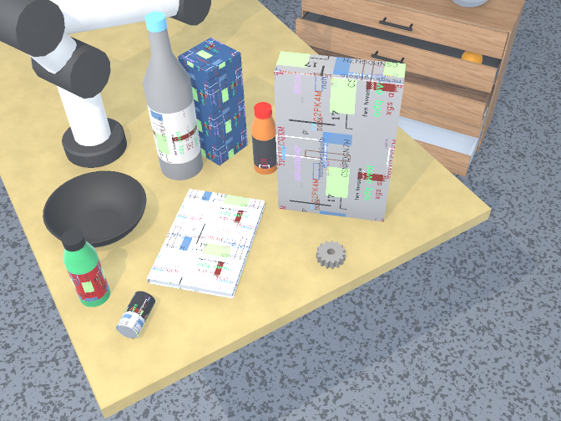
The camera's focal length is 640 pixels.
Is it the point at 420,108 or the battery at 135,315 that's farther from the camera? Reply in plain English.
Between the point at 420,108 and the battery at 135,315, the one lying at greater depth is the point at 420,108.
Estimate the distance between the camera and the bottle at 170,105. Reply in plain English.
From the viewpoint of this photo, the bottle at 170,105 is 102.7 centimetres away.
How far away from the viewer does the book at 208,243 sit? Reply in plain English.
From the viewpoint of this photo, the book at 208,243 is 102.9 centimetres away.
Tell me if the point at 379,182 is farther away than the point at 519,240. Return a boolean.
False
How far is it from the battery at 135,315 over to the bottle at 170,105? Reply in plain English.
A string stretched from the battery at 135,315 to the bottle at 170,105 would measure 33.7 centimetres.
Depth reading at the point at 52,90? Reply in plain English.
The z-distance from the camera to the point at 52,90 is 133.6 centimetres.
Where along the depth axis is the point at 229,94, counting from the camera? Reply in plain English.
The picture puts the point at 229,94 at a depth of 109.1 centimetres.
Camera-to-point at 328,149 range? Reply in plain English.
The camera is separated from the point at 328,149 by 97.5 centimetres.
